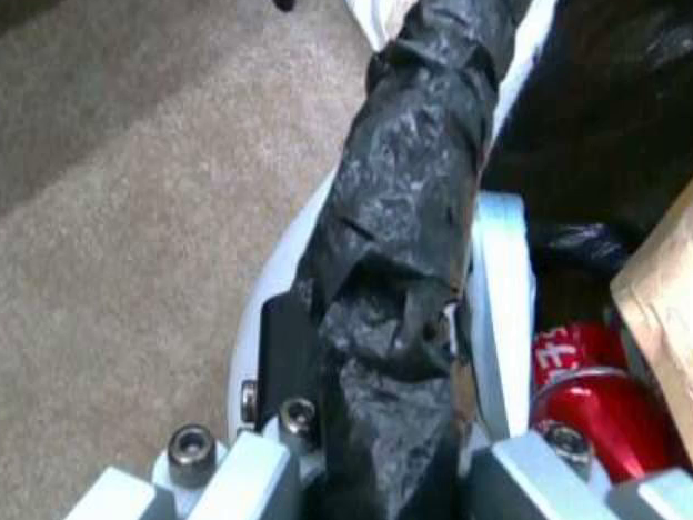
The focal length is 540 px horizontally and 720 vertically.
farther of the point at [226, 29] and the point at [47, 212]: the point at [226, 29]
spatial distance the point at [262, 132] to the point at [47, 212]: 21.4 cm
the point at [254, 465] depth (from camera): 8.0 cm
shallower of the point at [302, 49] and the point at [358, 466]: the point at [358, 466]
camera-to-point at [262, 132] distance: 55.5 cm
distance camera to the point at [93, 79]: 50.6 cm
